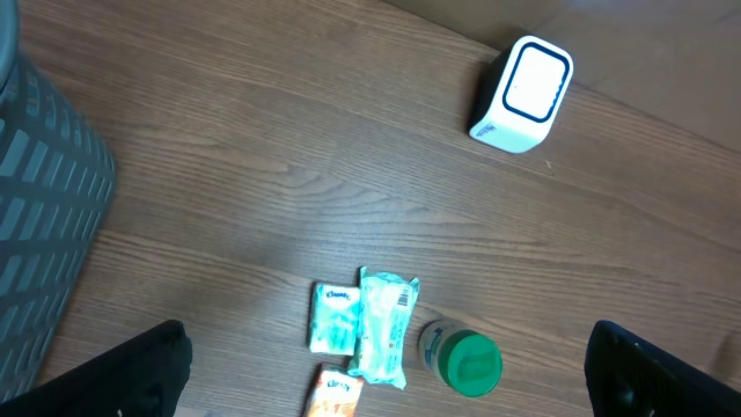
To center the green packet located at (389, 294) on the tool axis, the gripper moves 0.8 inches to the right and 8.4 inches down.
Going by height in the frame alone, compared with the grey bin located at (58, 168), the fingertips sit lower.
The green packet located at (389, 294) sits 14.0 inches from the gripper's fingertips.
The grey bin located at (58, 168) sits 11.2 inches from the gripper's fingertips.
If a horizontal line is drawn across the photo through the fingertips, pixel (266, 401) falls below it.
